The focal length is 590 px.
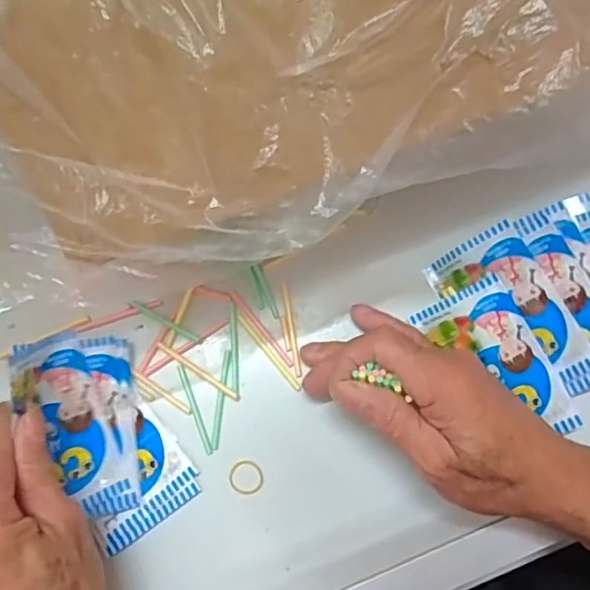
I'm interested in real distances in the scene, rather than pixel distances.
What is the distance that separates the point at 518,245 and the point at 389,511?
7.10 inches

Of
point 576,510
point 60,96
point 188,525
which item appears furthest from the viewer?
point 188,525

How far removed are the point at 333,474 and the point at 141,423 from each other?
0.406 ft

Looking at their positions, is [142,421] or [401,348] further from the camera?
[142,421]

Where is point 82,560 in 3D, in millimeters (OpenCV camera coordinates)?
(-105, 131, 289)

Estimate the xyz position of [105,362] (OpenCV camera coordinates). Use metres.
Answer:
(-0.119, 0.042, 0.366)

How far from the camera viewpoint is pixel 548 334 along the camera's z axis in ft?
1.168

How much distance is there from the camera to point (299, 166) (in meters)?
0.268

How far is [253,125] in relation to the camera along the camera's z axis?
0.252m

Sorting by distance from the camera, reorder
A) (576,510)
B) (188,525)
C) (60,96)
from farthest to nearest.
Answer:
(188,525) > (576,510) > (60,96)

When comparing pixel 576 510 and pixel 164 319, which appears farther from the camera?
pixel 164 319

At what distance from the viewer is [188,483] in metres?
0.359

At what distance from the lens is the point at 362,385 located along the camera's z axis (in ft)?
1.027

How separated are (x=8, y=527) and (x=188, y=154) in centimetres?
18.7

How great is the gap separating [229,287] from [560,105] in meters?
0.223

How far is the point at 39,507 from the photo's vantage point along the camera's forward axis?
29.5 centimetres

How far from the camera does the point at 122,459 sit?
0.358m

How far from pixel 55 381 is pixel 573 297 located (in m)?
0.314

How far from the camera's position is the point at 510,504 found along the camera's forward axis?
0.300 meters

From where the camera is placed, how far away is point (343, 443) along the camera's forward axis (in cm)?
36.5

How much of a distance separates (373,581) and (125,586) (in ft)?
0.484

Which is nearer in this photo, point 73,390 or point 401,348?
point 401,348

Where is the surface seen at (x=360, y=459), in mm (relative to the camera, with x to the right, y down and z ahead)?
(41, 102, 362)
